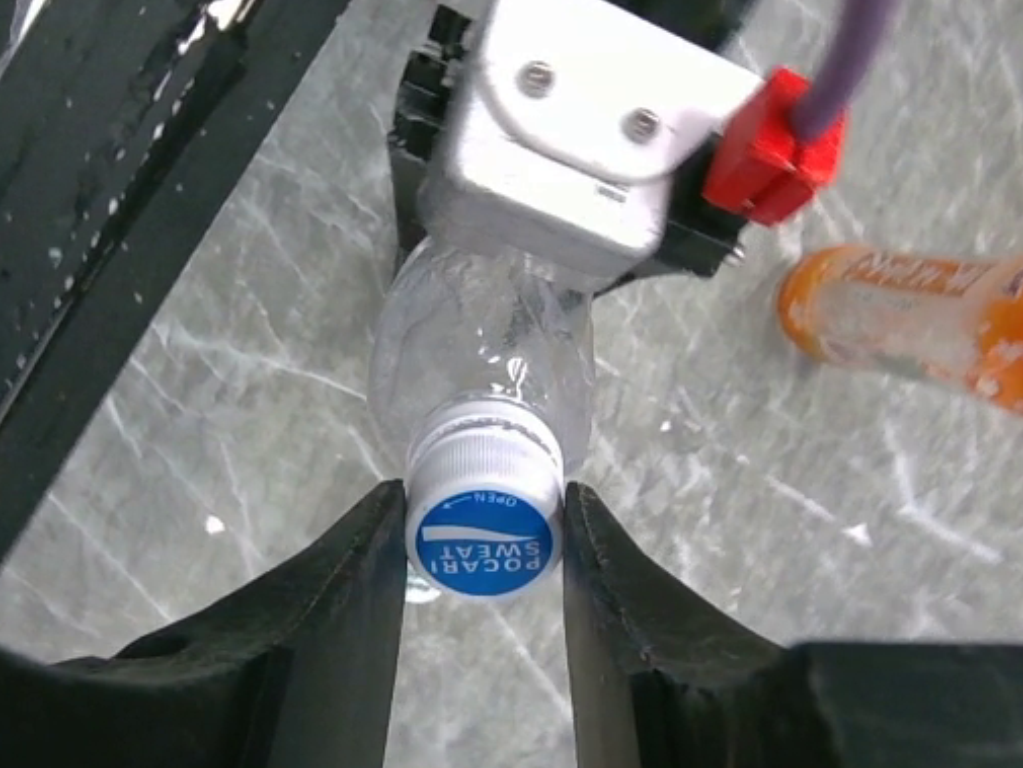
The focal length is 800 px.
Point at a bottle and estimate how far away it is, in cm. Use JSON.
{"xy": [485, 359], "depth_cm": 16.5}
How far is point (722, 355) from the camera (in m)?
0.448
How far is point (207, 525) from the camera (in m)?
0.390
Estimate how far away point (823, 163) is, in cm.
12.5
